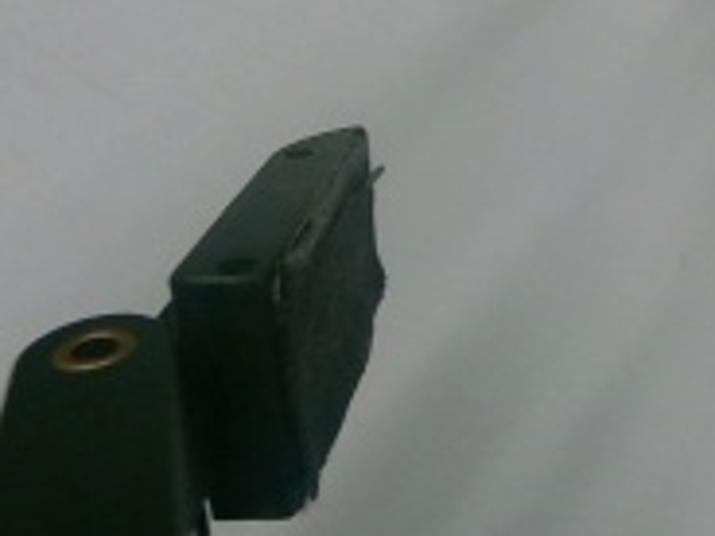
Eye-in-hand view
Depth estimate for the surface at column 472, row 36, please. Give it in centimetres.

I'd estimate 21.2 cm.

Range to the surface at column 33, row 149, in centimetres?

Depth: 21.1 cm.

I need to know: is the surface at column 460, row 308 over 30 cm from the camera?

no

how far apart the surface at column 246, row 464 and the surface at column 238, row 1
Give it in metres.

Around 0.164 m.

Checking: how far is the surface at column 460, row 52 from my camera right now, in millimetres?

The surface at column 460, row 52 sits about 211 mm away.

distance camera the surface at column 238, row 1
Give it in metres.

I'd estimate 0.221 m.

